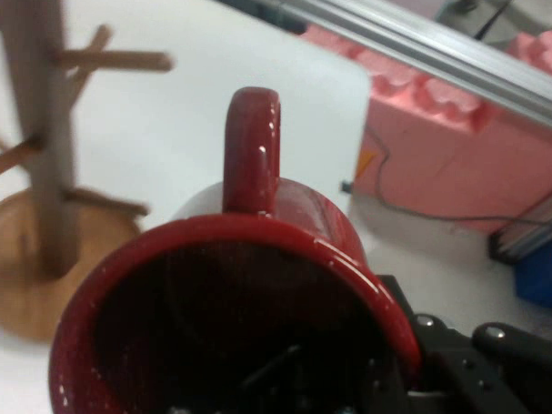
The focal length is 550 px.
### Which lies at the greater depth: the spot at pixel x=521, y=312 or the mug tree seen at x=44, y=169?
spot at pixel x=521, y=312

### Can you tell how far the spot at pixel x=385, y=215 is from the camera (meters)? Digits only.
1.42

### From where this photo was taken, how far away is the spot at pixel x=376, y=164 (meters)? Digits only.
1.28

